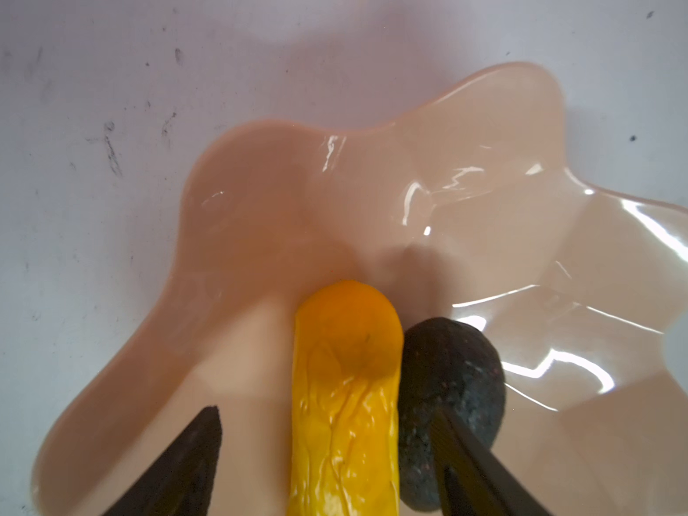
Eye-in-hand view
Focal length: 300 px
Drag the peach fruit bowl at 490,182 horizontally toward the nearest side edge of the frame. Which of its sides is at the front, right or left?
right
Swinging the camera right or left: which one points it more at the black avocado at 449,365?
right
